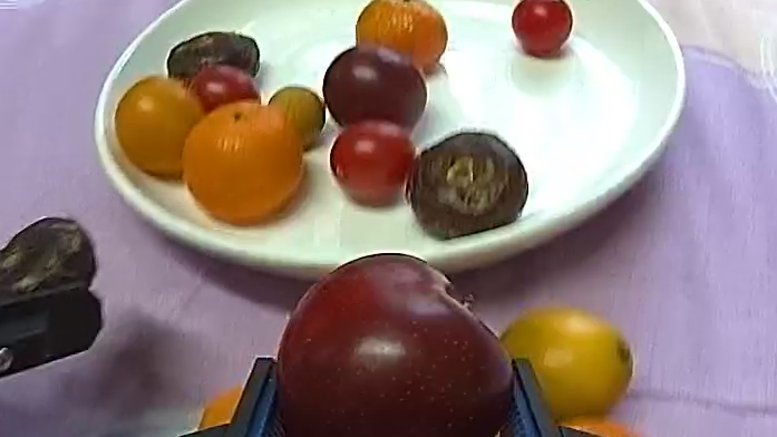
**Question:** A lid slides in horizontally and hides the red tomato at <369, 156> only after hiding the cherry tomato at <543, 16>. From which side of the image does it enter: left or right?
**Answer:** right

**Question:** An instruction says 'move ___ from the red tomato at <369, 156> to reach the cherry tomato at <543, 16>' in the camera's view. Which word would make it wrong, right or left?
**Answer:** left

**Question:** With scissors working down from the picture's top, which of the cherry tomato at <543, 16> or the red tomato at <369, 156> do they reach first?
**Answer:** the cherry tomato

